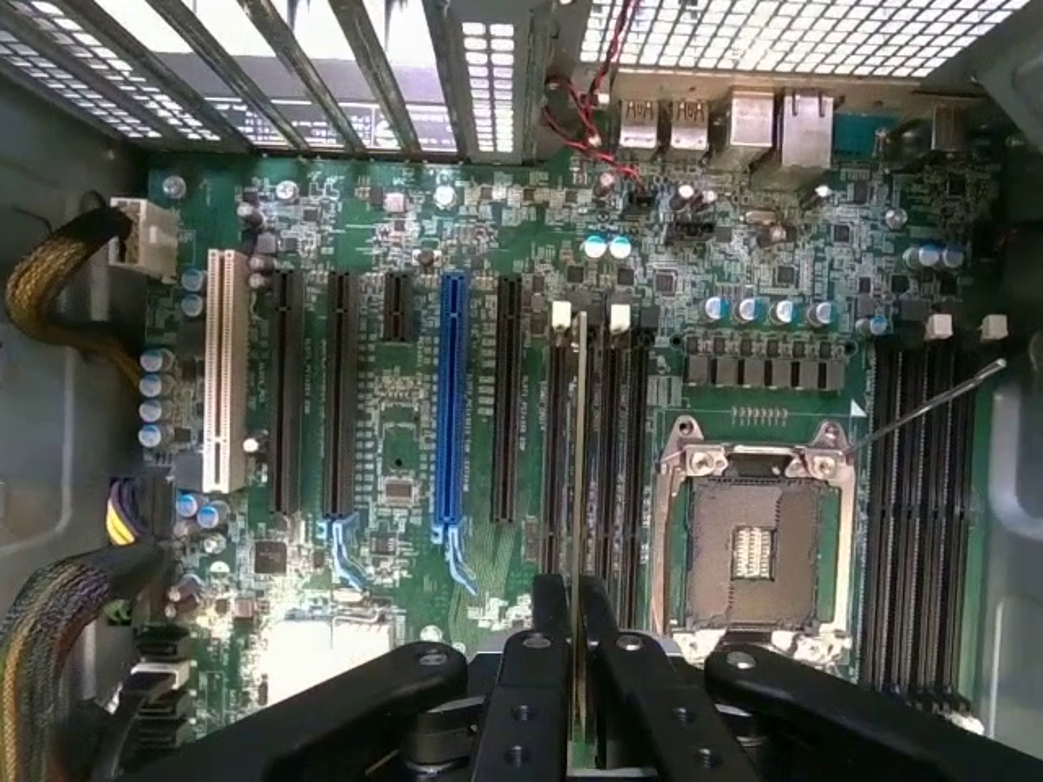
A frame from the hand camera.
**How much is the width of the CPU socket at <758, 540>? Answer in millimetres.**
The CPU socket at <758, 540>: about 78 mm.

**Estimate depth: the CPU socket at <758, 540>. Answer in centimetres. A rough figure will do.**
That's 24 cm.

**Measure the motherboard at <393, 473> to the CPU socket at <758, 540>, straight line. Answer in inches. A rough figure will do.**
Best guess: 6 in.

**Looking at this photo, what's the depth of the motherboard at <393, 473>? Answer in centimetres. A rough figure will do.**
I'd say 24 cm.

